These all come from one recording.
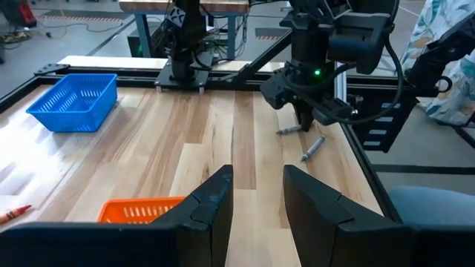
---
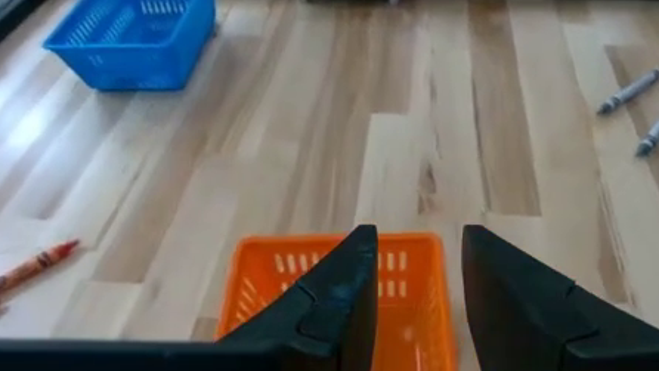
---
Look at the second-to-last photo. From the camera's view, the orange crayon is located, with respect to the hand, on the left.
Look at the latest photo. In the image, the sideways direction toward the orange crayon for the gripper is left.
